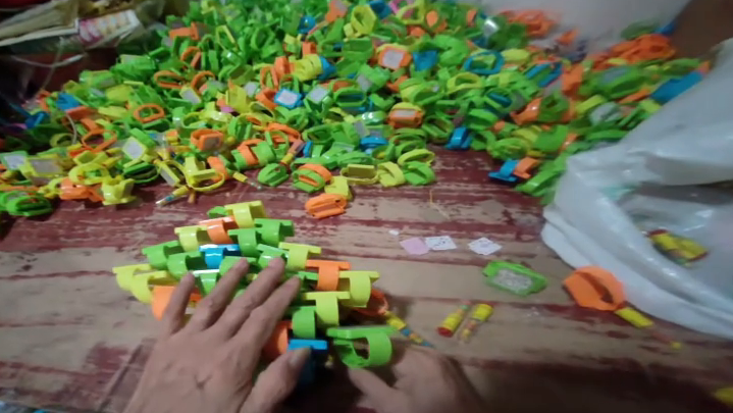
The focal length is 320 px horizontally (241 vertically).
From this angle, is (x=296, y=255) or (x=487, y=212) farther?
(x=487, y=212)

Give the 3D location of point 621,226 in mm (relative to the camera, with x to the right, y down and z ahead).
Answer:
(257, 34, 401)

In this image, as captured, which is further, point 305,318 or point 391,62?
point 391,62

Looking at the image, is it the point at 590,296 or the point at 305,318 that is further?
the point at 590,296

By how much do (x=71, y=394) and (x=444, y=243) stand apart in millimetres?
456

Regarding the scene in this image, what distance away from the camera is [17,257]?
1.101ft

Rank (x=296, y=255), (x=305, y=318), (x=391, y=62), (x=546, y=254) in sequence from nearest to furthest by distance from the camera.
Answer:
1. (x=305, y=318)
2. (x=296, y=255)
3. (x=546, y=254)
4. (x=391, y=62)

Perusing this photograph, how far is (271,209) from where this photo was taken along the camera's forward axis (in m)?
0.462

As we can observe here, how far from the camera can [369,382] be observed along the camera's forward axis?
21.7cm

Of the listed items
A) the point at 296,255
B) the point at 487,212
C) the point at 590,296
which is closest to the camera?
the point at 296,255

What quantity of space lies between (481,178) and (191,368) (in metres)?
0.537

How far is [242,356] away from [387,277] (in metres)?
0.237

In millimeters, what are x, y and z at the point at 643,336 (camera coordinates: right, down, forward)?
(259, 169, 348)

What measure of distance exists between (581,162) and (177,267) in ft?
1.497

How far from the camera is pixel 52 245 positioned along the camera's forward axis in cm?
35.8

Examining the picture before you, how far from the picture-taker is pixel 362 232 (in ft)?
1.442

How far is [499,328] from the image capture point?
1.101ft

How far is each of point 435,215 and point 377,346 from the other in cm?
32.2

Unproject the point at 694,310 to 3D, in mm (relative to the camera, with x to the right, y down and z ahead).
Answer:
(301, 135, 360)

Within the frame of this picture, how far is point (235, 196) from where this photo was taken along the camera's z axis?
1.613 ft

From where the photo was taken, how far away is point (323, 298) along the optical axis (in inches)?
8.51

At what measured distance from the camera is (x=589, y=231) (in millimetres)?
418

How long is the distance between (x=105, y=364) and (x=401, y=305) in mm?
313
